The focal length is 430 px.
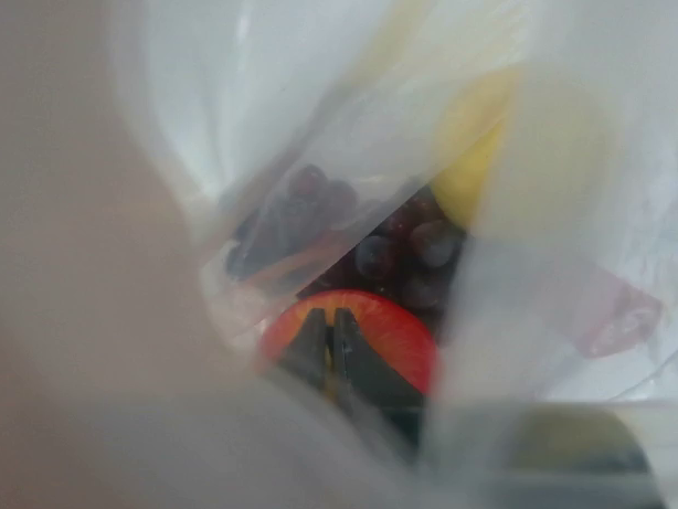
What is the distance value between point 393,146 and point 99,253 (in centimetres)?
19.3

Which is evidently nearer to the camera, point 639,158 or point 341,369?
point 341,369

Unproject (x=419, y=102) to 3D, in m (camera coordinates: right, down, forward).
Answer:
(0.050, -0.096, 0.272)

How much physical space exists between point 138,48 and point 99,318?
0.583 feet

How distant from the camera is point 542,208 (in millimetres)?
249

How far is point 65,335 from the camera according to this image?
260 mm

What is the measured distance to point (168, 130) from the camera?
0.909ft

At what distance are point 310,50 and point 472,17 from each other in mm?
107

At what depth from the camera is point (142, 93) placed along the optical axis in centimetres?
28.2

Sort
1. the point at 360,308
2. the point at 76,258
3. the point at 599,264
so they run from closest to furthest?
the point at 360,308 → the point at 599,264 → the point at 76,258

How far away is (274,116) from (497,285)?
0.557 feet

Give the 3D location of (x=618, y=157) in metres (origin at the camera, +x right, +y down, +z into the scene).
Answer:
(0.168, -0.058, 0.257)

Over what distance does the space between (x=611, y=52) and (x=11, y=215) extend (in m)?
0.40

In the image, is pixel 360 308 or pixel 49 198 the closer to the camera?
pixel 360 308

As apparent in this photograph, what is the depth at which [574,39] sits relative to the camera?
0.27 meters

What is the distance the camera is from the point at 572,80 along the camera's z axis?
26.8 cm

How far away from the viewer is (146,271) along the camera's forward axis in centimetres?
26.4

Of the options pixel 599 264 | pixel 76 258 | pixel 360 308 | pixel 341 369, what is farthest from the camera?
pixel 76 258

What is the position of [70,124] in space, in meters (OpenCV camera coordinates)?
(-0.175, -0.085, 0.282)

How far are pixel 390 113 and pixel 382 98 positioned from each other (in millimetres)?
11

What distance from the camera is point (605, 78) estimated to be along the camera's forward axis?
0.27m

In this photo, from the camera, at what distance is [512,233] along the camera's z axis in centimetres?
24.4
